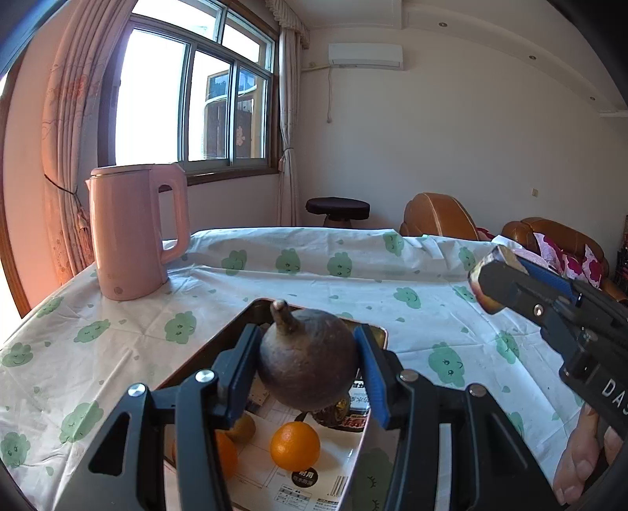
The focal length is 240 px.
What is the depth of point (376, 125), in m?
2.095
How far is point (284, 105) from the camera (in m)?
1.901
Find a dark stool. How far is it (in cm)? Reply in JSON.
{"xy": [338, 208], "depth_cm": 202.2}
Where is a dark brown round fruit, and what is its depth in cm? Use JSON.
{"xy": [308, 366], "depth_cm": 8.9}
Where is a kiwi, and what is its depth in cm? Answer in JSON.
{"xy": [244, 427], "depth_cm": 14.8}
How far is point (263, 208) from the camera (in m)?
2.171
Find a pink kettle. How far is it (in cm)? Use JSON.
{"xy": [134, 232], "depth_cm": 30.1}
